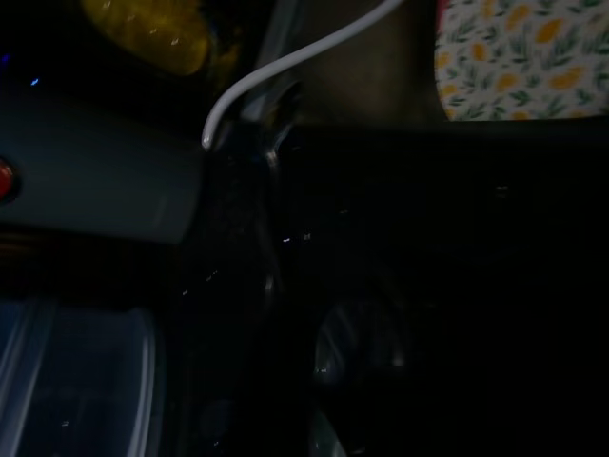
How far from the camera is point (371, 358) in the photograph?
0.10 meters

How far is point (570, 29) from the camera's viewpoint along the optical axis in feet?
1.00

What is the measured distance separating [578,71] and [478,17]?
4.17 inches

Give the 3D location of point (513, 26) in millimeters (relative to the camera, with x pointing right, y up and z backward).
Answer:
(171, 172, -335)

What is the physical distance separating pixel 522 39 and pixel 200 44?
0.29 metres

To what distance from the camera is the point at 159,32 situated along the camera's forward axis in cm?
37.7

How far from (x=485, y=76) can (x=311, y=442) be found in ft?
1.17

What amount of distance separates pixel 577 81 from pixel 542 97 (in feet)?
0.08

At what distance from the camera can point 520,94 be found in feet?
1.06

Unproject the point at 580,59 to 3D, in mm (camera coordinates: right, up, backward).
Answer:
(203, 127, -297)

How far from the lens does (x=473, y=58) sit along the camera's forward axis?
35.7 centimetres

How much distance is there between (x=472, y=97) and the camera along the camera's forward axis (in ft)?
1.15

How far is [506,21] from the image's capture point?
33.9 cm

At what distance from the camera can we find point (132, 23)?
1.196 feet

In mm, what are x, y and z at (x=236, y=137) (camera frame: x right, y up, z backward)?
(-27, 31, -134)

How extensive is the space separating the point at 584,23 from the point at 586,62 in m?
0.03

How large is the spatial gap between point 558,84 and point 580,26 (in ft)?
0.14

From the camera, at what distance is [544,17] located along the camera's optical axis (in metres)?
0.32
